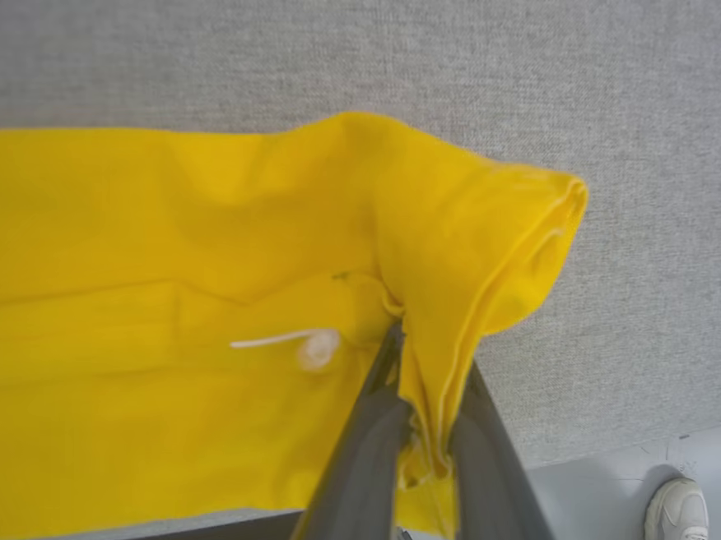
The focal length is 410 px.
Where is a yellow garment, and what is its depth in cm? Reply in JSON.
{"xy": [99, 251], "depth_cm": 12.5}
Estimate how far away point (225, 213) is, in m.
0.129
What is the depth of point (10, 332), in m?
0.121
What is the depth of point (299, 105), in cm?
12.8
